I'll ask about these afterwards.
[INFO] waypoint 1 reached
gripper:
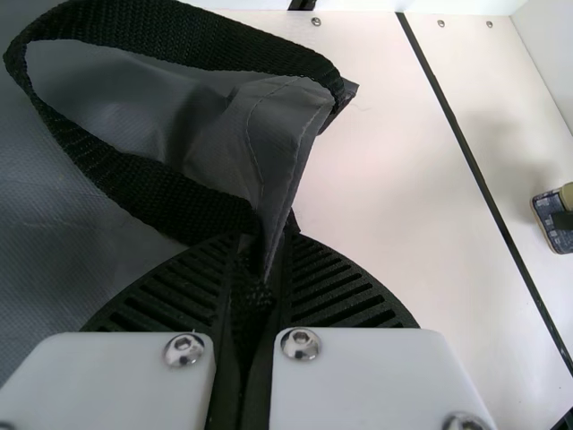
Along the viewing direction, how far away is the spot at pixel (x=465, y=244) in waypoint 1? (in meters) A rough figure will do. 0.44
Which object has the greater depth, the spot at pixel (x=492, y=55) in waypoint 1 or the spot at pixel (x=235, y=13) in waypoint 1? spot at pixel (x=492, y=55) in waypoint 1
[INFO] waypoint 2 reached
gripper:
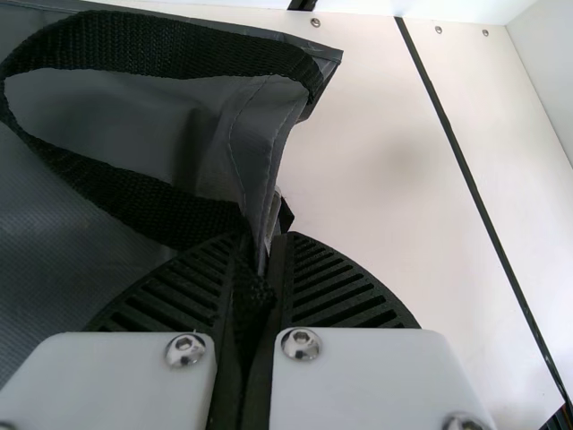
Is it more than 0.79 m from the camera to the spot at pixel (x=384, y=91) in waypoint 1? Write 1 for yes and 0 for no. 0
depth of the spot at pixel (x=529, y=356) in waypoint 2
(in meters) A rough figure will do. 0.46
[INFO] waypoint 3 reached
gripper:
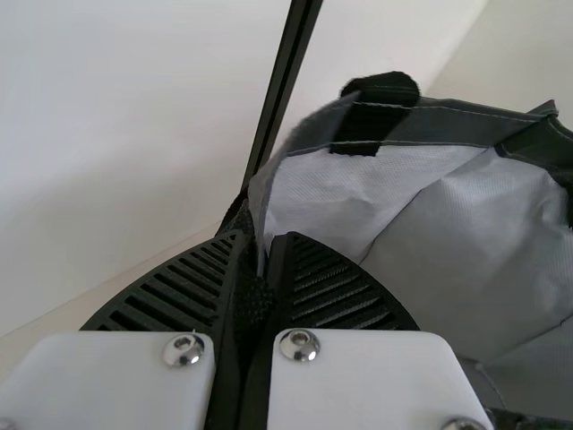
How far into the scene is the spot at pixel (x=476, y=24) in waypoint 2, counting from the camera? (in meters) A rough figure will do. 0.62
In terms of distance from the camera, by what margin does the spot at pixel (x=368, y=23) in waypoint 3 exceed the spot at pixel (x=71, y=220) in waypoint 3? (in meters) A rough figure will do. 0.10
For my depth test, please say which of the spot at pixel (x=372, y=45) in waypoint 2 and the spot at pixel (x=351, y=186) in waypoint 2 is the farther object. spot at pixel (x=372, y=45) in waypoint 2
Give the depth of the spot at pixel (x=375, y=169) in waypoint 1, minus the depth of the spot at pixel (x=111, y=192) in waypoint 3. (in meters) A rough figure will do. 0.11
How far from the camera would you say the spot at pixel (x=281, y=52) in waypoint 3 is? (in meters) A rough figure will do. 0.33
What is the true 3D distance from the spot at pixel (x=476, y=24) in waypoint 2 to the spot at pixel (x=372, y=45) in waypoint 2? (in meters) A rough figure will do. 0.28
